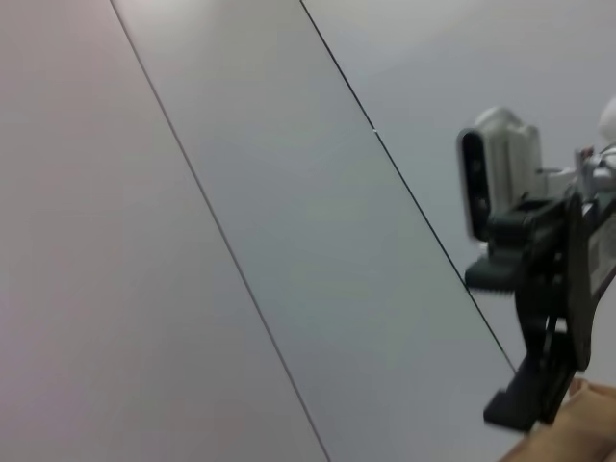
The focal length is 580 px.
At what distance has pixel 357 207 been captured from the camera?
0.728 m

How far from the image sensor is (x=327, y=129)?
78.1 cm

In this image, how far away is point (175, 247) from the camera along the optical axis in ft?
1.673

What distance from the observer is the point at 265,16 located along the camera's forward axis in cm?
83.1

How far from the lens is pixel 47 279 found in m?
0.421

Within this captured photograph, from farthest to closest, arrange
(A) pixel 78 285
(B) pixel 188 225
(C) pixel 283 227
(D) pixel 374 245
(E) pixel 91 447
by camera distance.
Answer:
(D) pixel 374 245, (C) pixel 283 227, (B) pixel 188 225, (A) pixel 78 285, (E) pixel 91 447

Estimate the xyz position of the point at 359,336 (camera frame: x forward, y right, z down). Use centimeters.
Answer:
(60.3, 6.0, 10.6)

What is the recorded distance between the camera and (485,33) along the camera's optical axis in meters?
0.780

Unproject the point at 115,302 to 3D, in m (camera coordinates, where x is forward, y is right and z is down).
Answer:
(0.445, -0.141, 0.052)

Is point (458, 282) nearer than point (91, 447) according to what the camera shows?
No

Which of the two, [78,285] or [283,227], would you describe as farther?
[283,227]

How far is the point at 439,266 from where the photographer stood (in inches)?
30.70

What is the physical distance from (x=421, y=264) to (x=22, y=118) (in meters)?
0.486

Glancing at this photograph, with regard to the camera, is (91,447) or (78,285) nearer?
(91,447)

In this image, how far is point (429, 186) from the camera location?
2.698 ft

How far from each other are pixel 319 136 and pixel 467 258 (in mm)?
262

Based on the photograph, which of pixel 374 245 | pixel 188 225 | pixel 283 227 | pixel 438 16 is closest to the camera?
pixel 188 225

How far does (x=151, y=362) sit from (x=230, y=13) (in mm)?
512

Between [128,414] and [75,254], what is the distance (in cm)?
12.6

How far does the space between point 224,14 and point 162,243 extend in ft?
1.295

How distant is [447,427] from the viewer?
24.27 inches

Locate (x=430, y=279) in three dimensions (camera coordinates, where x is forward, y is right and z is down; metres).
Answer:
(0.750, 0.165, 0.059)

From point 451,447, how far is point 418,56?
0.517m
